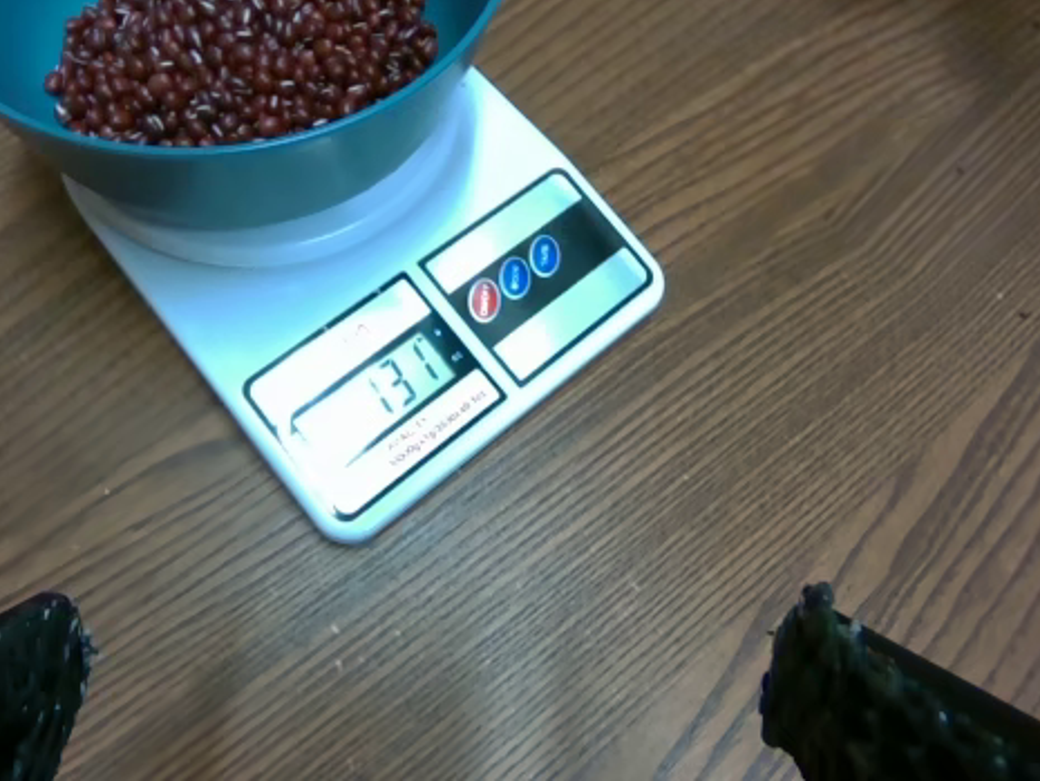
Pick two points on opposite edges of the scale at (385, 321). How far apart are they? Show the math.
Actual span ≈ 15.0 cm
Edges: (202, 372), (529, 122)
Span in pixels = √((529 − 202)² + (372 − 122)²) = 412 px
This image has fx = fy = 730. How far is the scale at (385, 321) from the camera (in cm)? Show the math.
Depth = focal length × actual span ÷ span in pixels = 730 × 15.0 ÷ 412 = 26.6 cm
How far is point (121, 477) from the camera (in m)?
0.238
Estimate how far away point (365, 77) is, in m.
0.238
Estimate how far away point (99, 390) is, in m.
0.248
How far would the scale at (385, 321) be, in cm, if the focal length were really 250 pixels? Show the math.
Depth = focal length × actual span ÷ span in pixels = 250 × 15.0 ÷ 412 = 9.1 cm
